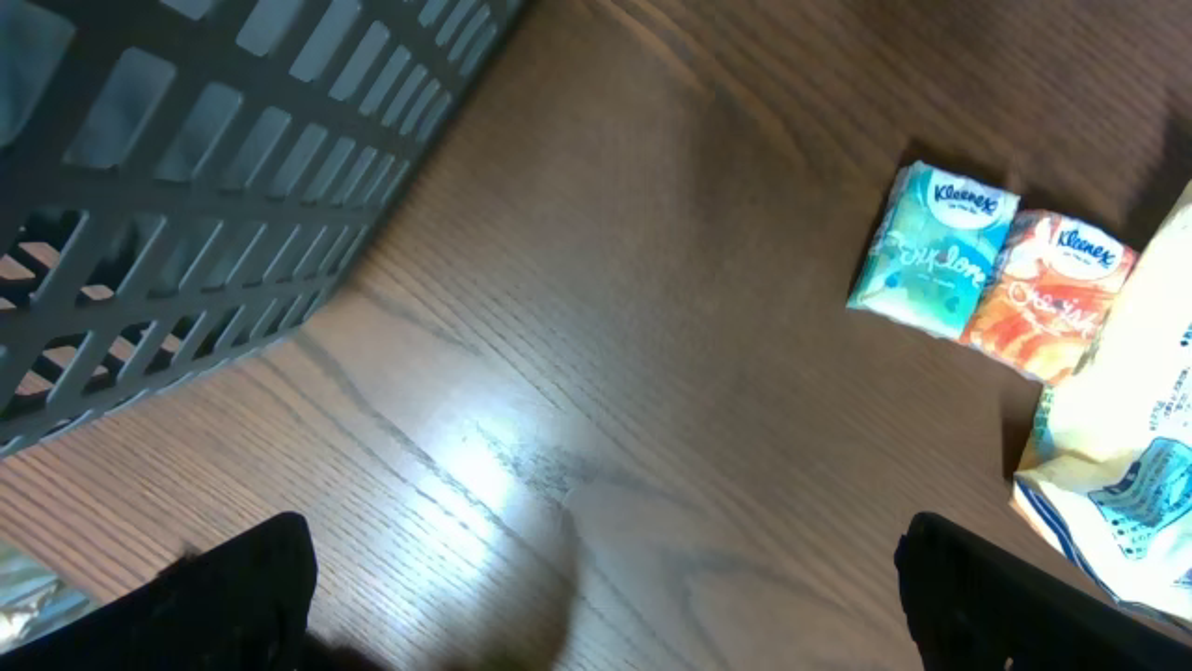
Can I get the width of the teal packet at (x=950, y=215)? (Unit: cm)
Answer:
My estimate is 5.5 centimetres.
